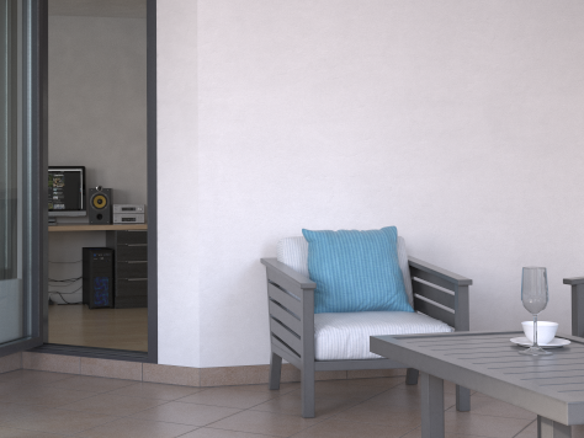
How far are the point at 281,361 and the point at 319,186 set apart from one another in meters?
0.94

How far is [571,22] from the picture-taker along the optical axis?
622 cm

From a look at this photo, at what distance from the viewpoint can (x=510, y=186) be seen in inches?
241

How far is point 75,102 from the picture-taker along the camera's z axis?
10.1 m

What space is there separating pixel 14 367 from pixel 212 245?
1395 millimetres

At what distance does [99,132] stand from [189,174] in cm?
483

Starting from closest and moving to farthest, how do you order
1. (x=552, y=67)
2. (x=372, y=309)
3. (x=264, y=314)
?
(x=372, y=309), (x=264, y=314), (x=552, y=67)

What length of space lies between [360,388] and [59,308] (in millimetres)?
4820

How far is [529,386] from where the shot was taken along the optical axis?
312 cm

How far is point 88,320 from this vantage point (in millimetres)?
8924

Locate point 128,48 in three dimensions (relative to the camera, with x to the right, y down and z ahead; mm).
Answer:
(-1551, -1622, 10241)

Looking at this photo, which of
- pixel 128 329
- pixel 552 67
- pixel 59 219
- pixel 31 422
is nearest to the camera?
pixel 31 422

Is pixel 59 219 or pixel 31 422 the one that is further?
pixel 59 219

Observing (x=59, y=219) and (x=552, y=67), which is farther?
(x=59, y=219)

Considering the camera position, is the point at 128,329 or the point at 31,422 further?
the point at 128,329

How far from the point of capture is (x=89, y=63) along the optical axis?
10116 mm

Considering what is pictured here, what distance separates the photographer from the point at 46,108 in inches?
241

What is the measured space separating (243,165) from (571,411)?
2960 mm

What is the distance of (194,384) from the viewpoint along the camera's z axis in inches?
220

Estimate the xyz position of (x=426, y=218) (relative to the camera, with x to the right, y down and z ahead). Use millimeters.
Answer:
(720, -7, 5961)

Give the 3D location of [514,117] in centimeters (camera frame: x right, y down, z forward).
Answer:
(122, -56, 612)

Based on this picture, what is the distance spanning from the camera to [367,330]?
496cm

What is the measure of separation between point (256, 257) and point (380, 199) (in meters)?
0.75
